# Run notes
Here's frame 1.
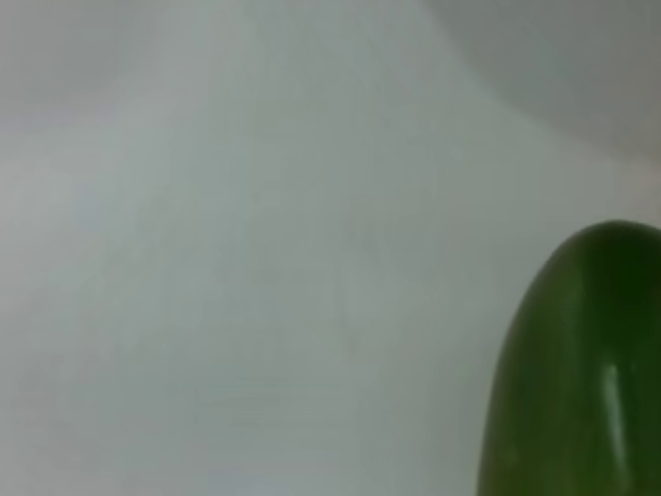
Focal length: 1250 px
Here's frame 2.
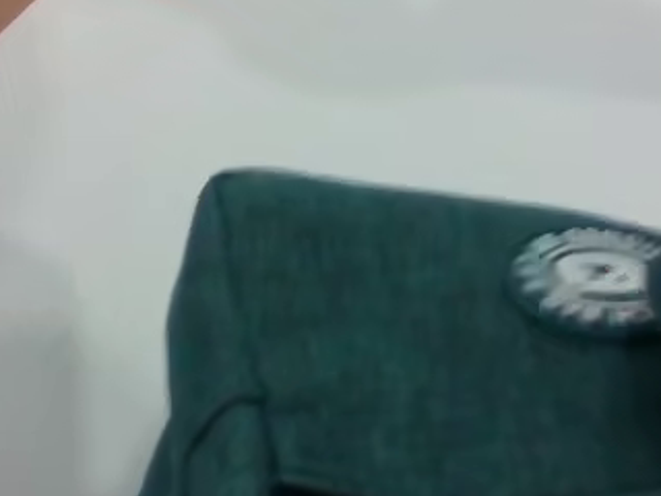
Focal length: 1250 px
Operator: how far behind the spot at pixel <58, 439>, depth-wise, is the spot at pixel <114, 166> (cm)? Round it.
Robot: Something like 7 centimeters.
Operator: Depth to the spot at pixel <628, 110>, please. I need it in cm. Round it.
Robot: 54 centimeters.
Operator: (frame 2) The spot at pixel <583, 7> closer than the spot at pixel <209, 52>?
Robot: No
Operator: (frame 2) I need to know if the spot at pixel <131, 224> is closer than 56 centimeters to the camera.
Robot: Yes
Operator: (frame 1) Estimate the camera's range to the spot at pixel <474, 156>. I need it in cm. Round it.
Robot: It's about 26 centimeters away.
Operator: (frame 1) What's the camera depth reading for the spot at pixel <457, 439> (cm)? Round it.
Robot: Around 24 centimeters.
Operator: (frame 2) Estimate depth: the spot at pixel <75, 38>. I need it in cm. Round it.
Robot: Roughly 45 centimeters from the viewpoint.
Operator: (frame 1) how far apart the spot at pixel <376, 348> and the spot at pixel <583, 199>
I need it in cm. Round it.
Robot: The distance is about 5 centimeters.
